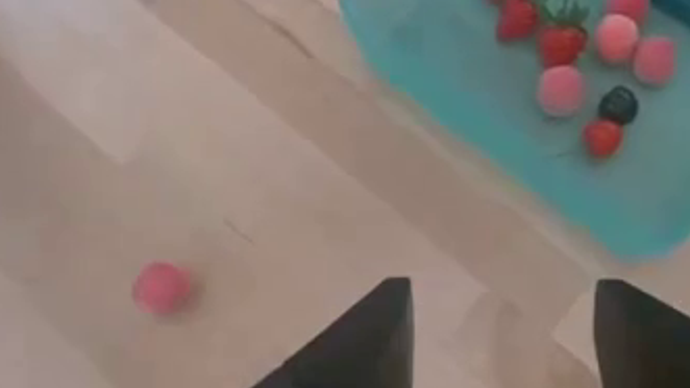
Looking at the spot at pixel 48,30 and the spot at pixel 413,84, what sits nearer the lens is the spot at pixel 413,84.
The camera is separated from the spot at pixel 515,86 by 459 mm.
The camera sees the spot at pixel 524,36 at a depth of 463 mm.
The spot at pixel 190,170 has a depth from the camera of 471 mm.
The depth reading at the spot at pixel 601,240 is 403 mm.
